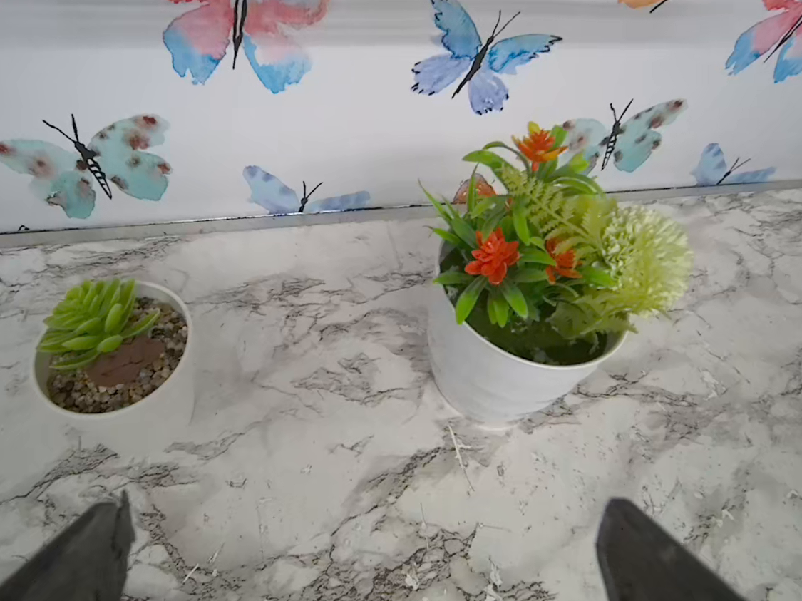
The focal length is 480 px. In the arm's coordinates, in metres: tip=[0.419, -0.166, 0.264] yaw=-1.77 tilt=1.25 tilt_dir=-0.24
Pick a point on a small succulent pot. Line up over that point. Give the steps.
Small succulent pot: at (144, 407)
Spot straight below the gripper: below the image
Gap right in the image ≈ -0.101 m
Gap up in the image ≈ 0.103 m
Image right, in the arm's axes = (cos(yaw), sin(yaw)) = (cos(-1.77), sin(-1.77)) = (-0.198, -0.980)
Image up, in the arm's axes = (-sin(yaw), cos(yaw)) = (0.980, -0.198)
Move = gap right * image right + gap up * image up = -0.101 * (-0.198, -0.980) + 0.103 * (0.980, -0.198) = (0.121, 0.079) m
Goal = tip + move = (0.419, -0.166) + (0.121, 0.079) = (0.540, -0.087) m
Distance to move = sqrt(0.121^2 + 0.079^2) = 0.145 m
Already lined up (within 0.02 m)? 0.145 >= 0.02, so no
